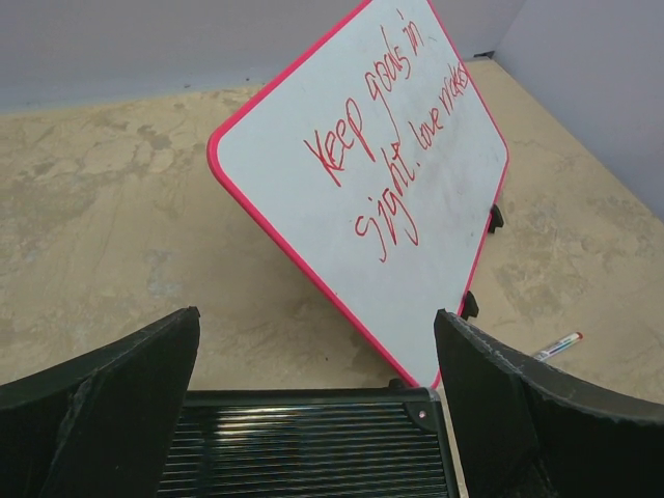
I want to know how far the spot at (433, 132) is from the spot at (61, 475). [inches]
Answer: 18.0 inches
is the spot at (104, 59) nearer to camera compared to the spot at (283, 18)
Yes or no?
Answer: yes
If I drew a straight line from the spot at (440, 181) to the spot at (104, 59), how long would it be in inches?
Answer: 17.3 inches
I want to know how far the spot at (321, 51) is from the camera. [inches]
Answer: 13.9 inches
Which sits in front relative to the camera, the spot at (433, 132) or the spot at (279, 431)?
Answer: the spot at (279, 431)
